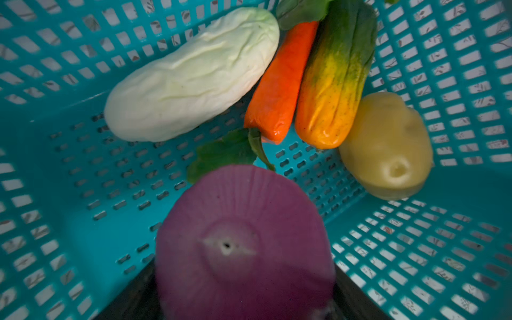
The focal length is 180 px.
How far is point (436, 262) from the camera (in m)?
0.122
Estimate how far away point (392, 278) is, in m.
0.125
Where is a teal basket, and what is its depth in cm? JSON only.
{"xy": [91, 189], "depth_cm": 13.3}
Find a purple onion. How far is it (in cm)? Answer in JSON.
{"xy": [244, 261], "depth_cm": 6.2}
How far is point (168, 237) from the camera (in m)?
0.068
